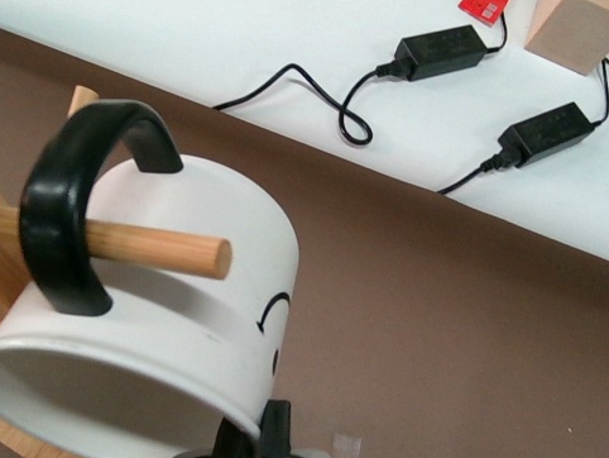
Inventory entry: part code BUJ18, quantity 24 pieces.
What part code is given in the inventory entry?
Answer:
The part code is BUJ18.
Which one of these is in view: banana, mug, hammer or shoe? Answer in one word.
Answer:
Mug
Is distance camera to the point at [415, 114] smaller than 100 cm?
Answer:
Yes.
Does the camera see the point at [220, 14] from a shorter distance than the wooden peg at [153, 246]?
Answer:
No.
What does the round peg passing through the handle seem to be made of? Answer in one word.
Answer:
Wood
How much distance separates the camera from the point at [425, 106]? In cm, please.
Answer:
59.5 cm.
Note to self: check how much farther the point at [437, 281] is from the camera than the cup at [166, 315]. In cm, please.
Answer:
36.9 cm.
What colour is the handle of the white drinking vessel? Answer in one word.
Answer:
Black
